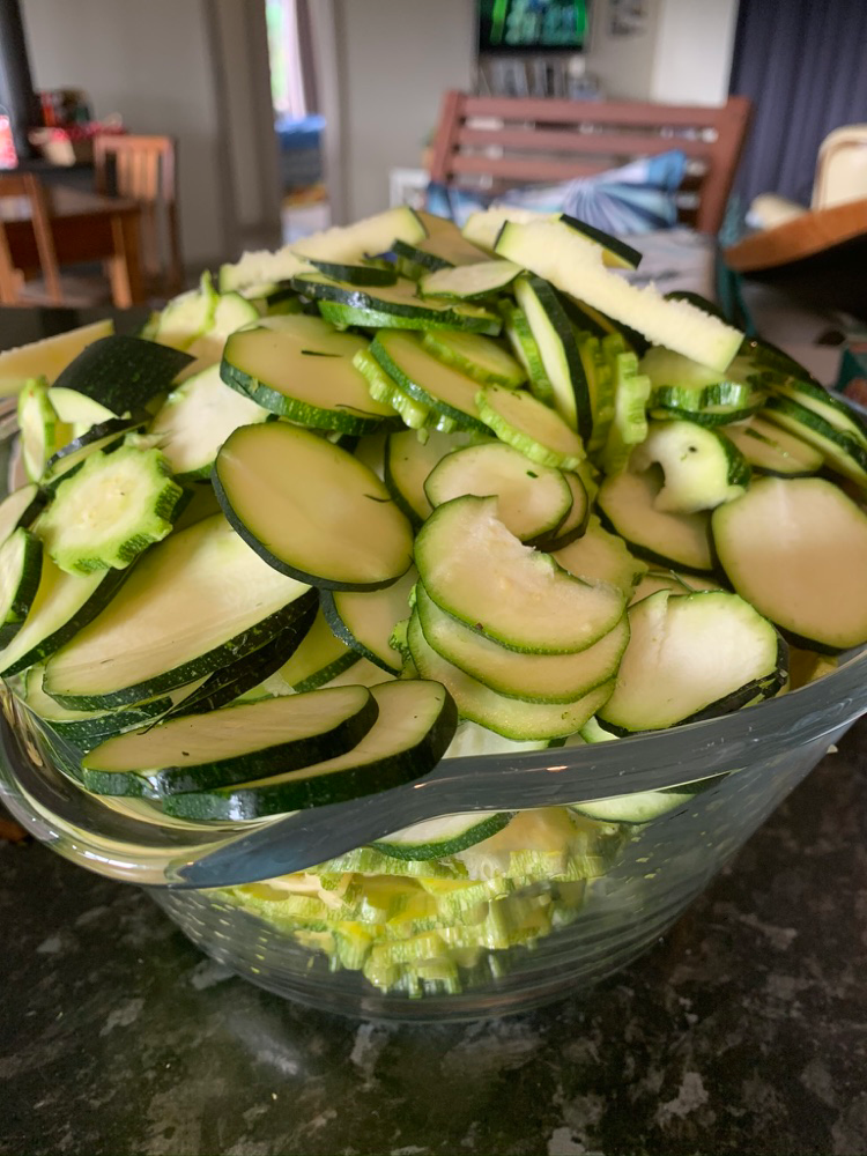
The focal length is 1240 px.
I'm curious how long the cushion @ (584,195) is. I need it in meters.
Maybe 0.41 meters.
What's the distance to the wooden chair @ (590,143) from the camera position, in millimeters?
Estimated at 2300 millimeters.
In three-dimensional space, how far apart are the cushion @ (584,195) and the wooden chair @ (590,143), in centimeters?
They're about 33 centimeters apart.
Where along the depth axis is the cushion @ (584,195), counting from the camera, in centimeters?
The depth is 202 centimeters.
